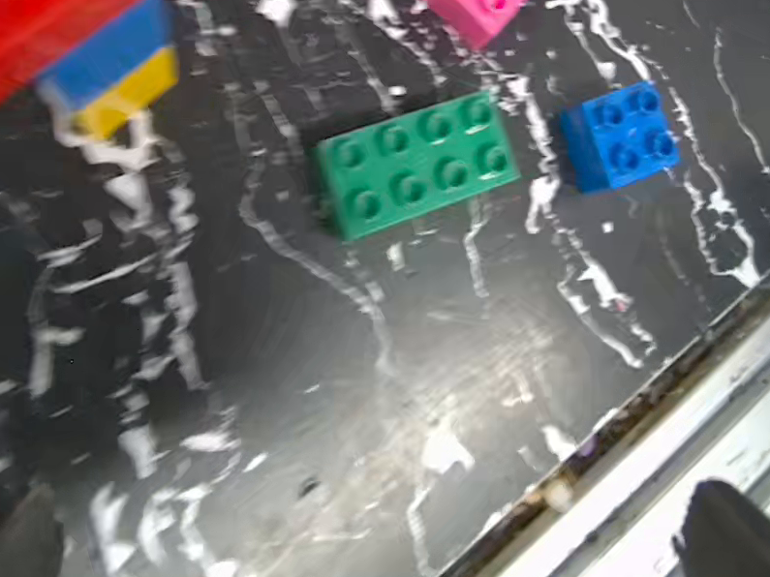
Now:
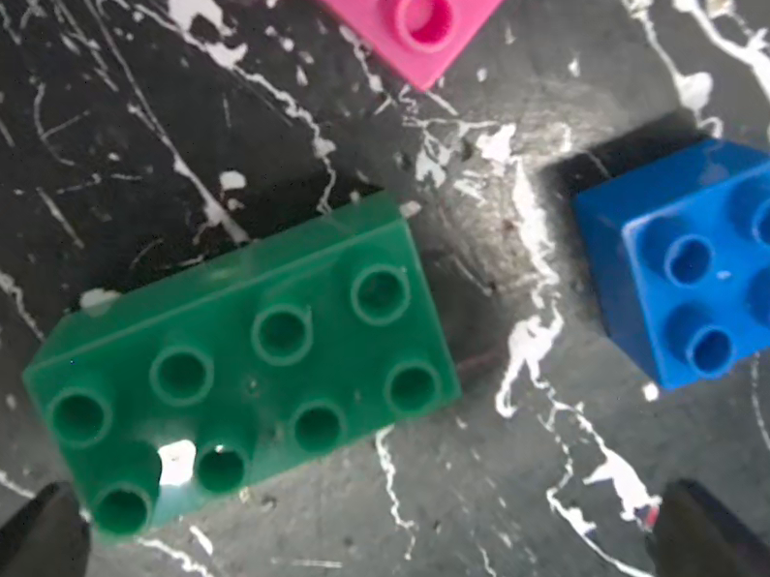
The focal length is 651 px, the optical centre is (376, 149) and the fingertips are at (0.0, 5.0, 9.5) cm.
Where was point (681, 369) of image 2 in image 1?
[620, 174]
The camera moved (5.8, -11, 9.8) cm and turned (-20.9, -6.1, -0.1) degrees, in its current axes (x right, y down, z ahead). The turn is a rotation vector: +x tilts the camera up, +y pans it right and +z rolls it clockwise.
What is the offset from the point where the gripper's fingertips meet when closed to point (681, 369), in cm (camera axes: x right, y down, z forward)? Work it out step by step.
Match in image 1: (620, 174)
Lens distortion: small
Without the rotation = (620, 174) rotated by (20.9, 6.1, 0.1) degrees = (720, -76)
Shift in y = -76 − 369 = -445 px
Pixels from centre = -76 − 149 = -225 px
Depth = (focal length × move down − pixels from centre × move ahead) ÷ shift = (651 × (-11) − (-225) × 9.8) ÷ (-445) = (-7161 − (-2205)) ÷ (-445) = -4956 ÷ (-445) = 11.1 cm
Right of the camera ≈ 5.2 cm
Down from the camera ≈ 3.5 cm
From the fingertips = (right, down, depth) − fingertips = (5.2, 3.5, 11.1) − (0.0, 5.0, 9.5) = (5.2, -1.5, 1.6) cm
Between the fingers? no
